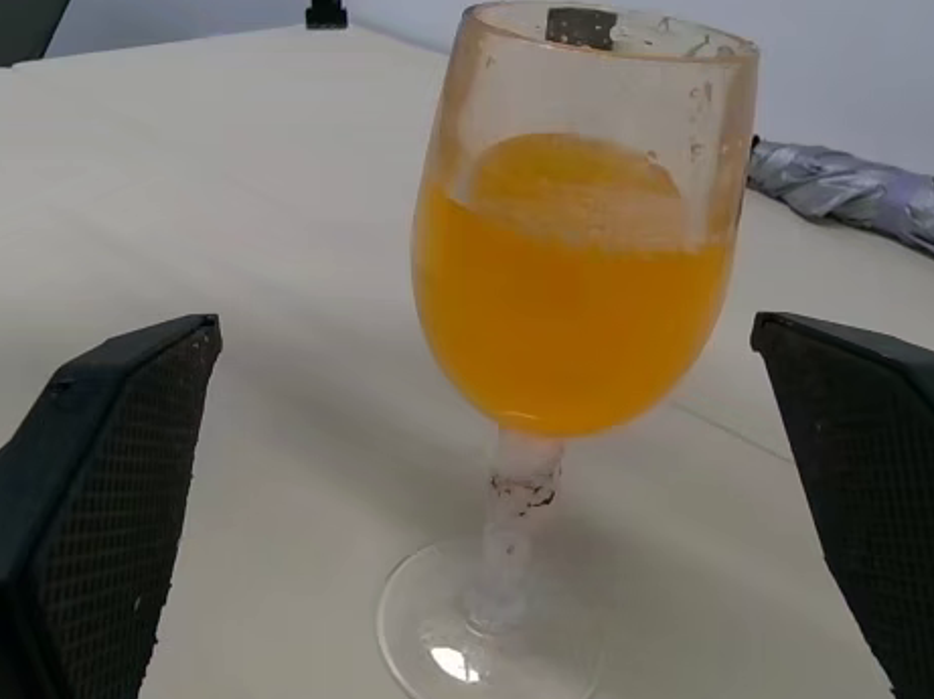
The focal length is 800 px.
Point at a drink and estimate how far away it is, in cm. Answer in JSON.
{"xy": [568, 302], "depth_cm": 15.4}
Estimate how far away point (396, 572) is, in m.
0.250
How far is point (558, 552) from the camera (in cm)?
26.5
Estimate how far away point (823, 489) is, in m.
0.088
